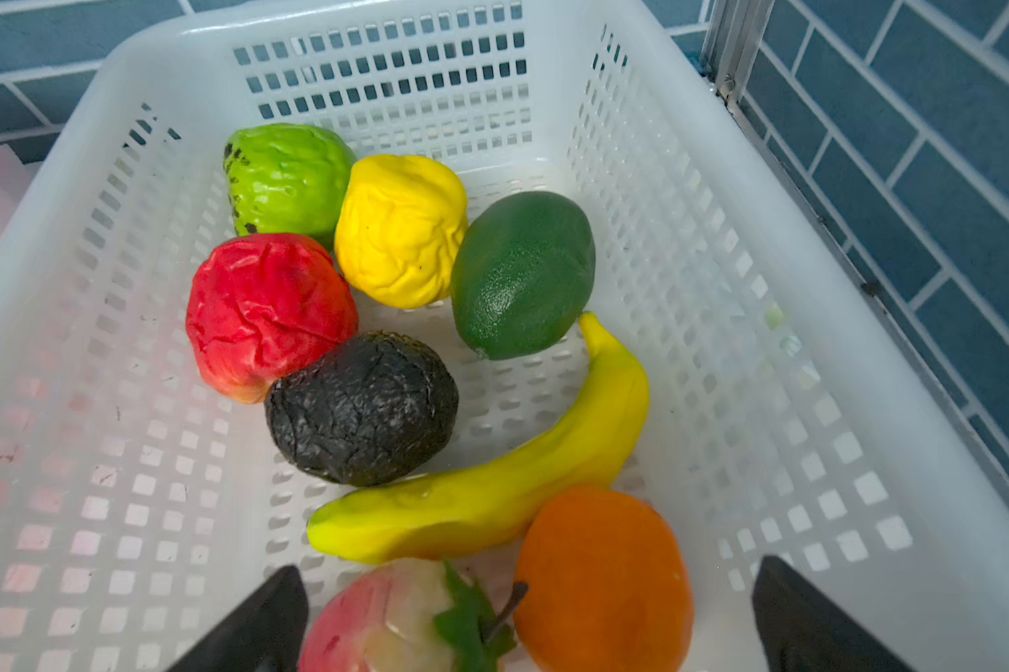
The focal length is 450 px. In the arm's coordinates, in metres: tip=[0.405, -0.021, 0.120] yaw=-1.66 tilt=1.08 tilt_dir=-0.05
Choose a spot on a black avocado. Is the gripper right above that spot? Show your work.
Black avocado: at (361, 416)
Going straight down, the gripper lands at: (530, 607)
Error right in the image ≈ -0.062 m
Error up in the image ≈ 0.057 m
Image right, in the arm's axes = (cos(yaw), sin(yaw)) = (cos(-1.66), sin(-1.66)) = (-0.089, -0.996)
Image up, in the arm's axes = (-sin(yaw), cos(yaw)) = (0.996, -0.089)
Move = error right * image right + error up * image up = -0.062 * (-0.089, -0.996) + 0.057 * (0.996, -0.089) = (0.062, 0.057) m
New position = tip + move = (0.405, -0.021) + (0.062, 0.057) = (0.467, 0.036) m
Length of the move = sqrt(0.062^2 + 0.057^2) = 0.084 m
Lined up (within 0.02 m)? 0.084 >= 0.02, so no
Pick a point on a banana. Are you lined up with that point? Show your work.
Banana: at (455, 513)
Going straight down, the gripper lands at: (530, 607)
Error right in the image ≈ -0.028 m
Error up in the image ≈ 0.029 m
Image right, in the arm's axes = (cos(yaw), sin(yaw)) = (cos(-1.66), sin(-1.66)) = (-0.089, -0.996)
Image up, in the arm's axes = (-sin(yaw), cos(yaw)) = (0.996, -0.089)
Move = error right * image right + error up * image up = -0.028 * (-0.089, -0.996) + 0.029 * (0.996, -0.089) = (0.031, 0.025) m
New position = tip + move = (0.405, -0.021) + (0.031, 0.025) = (0.436, 0.004) m
Length of the move = sqrt(0.031^2 + 0.025^2) = 0.040 m
Lined up (within 0.02 m)? 0.040 >= 0.02, so no
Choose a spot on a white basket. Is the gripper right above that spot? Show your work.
White basket: at (90, 502)
Going straight down, the gripper lands at: (530, 607)
Error right in the image ≈ -0.146 m
Error up in the image ≈ 0.026 m
Image right, in the arm's axes = (cos(yaw), sin(yaw)) = (cos(-1.66), sin(-1.66)) = (-0.089, -0.996)
Image up, in the arm's axes = (-sin(yaw), cos(yaw)) = (0.996, -0.089)
Move = error right * image right + error up * image up = -0.146 * (-0.089, -0.996) + 0.026 * (0.996, -0.089) = (0.039, 0.143) m
New position = tip + move = (0.405, -0.021) + (0.039, 0.143) = (0.444, 0.122) m
Length of the move = sqrt(0.039^2 + 0.143^2) = 0.148 m
Lined up (within 0.02 m)? 0.148 >= 0.02, so no
